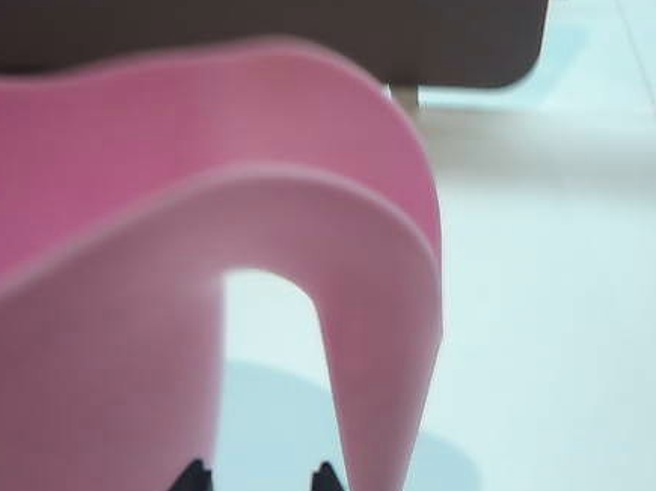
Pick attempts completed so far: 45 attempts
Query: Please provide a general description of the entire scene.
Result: A large, curved pink object with an arched, handle-like part fills much of the left and centre of the view. Behind it are a dark panel with a rounded corner and a pale, whitish surface with a soft bluish shadow. Two small dark gripper tips are visible at the bottom edge.
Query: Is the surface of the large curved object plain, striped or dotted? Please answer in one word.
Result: Plain
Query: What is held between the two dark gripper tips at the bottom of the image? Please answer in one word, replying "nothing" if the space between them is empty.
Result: Nothing
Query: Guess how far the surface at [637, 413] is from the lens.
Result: 33.7 cm.
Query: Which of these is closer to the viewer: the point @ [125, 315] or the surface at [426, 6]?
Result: The point @ [125, 315].
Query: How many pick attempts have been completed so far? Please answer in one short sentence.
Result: A total of 45 attempts have been completed so far.
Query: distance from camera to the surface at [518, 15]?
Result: 49.7 cm.
